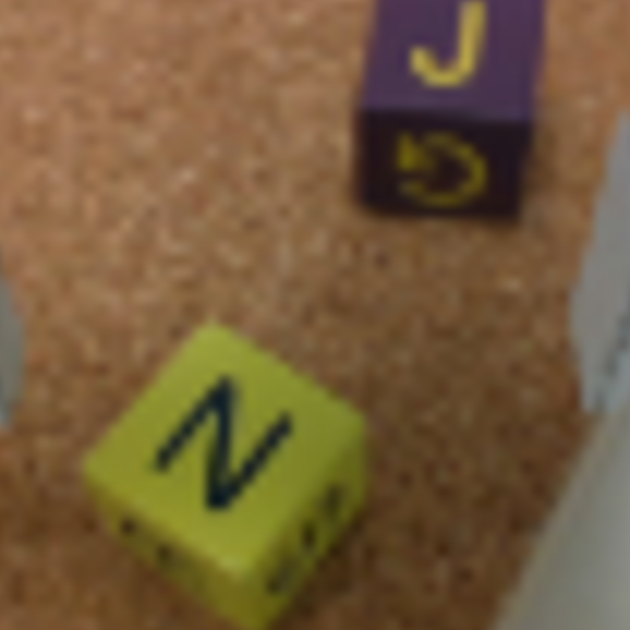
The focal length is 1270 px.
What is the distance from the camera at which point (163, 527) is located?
0.669 feet

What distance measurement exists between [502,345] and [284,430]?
0.062m

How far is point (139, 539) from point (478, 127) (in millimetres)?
100

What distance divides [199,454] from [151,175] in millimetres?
90

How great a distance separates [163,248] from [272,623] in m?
0.085

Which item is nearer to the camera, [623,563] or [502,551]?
[502,551]

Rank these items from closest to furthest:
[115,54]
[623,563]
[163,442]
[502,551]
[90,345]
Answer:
[163,442]
[502,551]
[90,345]
[115,54]
[623,563]

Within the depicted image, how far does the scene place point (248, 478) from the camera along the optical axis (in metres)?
0.206

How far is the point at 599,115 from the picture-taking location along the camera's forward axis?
28.0cm

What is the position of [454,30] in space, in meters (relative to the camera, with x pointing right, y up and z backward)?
(0.027, 0.056, -0.253)

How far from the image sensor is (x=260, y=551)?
200mm

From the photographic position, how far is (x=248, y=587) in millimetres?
203

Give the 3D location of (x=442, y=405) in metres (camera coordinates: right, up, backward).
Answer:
(0.025, -0.018, -0.247)

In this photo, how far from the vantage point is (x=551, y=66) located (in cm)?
28.8

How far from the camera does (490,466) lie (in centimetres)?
24.0

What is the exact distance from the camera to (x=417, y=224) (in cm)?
26.8

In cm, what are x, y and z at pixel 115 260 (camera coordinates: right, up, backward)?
(-4.2, 1.1, -26.8)

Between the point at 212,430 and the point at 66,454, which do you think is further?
the point at 66,454

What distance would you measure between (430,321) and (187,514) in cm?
7.5

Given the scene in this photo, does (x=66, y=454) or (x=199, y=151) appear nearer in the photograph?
(x=66, y=454)

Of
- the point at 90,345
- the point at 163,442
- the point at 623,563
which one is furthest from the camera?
the point at 623,563

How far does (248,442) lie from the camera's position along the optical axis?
209 millimetres

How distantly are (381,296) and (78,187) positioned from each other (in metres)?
0.071
